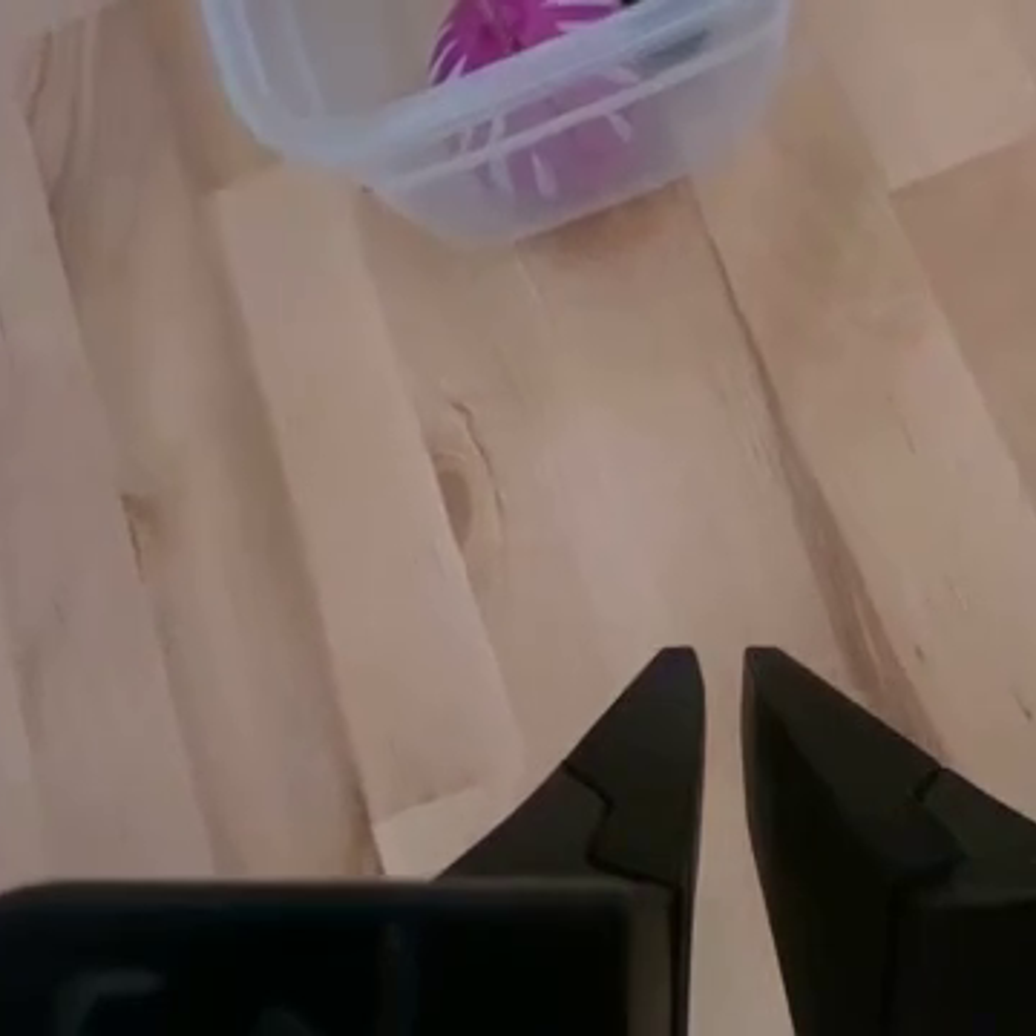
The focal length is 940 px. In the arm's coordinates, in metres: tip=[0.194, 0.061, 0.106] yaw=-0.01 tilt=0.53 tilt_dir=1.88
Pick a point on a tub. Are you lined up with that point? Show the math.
Tub: pixel (493, 102)
Spot straight below the gripper: (786, 672)
Gap right in the image: about -0.048 m
Gap up in the image: about 0.108 m
Image right, in the arm's axes = (cos(yaw), sin(yaw)) = (cos(-0.01), sin(-0.01)) = (1.000, -0.010)
Image up, in the arm's axes = (-sin(yaw), cos(yaw)) = (0.010, 1.000)
Move = gap right * image right + gap up * image up = -0.048 * (1.000, -0.010) + 0.108 * (0.010, 1.000) = (-0.047, 0.108) m
Target = tip + move = (0.194, 0.061) + (-0.047, 0.108) = (0.147, 0.169) m
Distance to move = sqrt((-0.047)^2 + 0.108^2) = 0.118 m
Lined up (within 0.02 m)? 0.118 >= 0.02, so no
